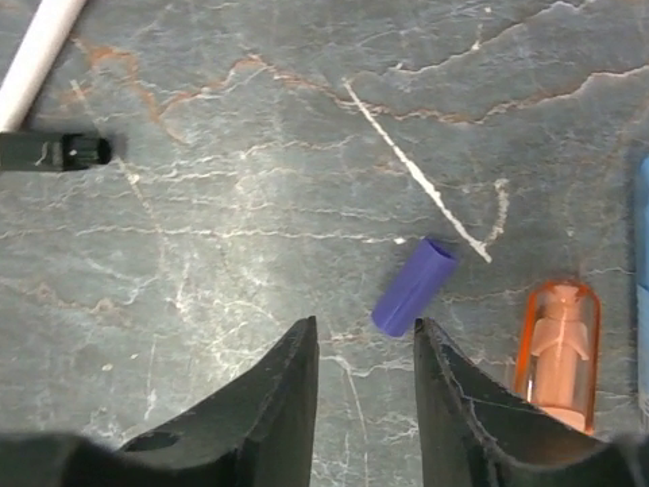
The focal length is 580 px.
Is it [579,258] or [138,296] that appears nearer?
[579,258]

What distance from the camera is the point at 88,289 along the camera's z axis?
208 mm

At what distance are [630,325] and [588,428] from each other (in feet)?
0.109

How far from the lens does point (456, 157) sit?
0.559ft

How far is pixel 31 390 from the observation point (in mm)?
222

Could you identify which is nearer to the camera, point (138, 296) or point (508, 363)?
point (508, 363)

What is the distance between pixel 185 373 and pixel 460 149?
11.9 centimetres

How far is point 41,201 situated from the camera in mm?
206

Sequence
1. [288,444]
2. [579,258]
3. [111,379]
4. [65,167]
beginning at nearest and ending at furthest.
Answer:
1. [288,444]
2. [579,258]
3. [65,167]
4. [111,379]

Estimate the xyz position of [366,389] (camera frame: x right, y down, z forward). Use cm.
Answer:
(1.4, 4.8, 19.0)

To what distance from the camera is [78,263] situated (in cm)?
20.7

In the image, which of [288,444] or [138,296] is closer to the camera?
[288,444]

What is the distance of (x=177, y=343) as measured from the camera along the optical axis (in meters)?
0.203

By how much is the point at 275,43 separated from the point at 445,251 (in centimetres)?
8.0

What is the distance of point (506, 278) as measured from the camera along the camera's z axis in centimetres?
17.3

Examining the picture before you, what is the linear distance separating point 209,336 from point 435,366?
10.8cm

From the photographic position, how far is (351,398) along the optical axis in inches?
7.56

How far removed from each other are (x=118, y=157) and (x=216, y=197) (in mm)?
36

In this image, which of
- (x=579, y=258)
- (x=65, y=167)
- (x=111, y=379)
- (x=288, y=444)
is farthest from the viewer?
(x=111, y=379)

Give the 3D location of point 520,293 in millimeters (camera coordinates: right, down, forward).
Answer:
(60, 15, 173)

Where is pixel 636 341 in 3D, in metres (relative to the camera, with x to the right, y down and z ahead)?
(0.094, 0.030, 0.167)

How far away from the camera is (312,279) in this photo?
7.40 inches
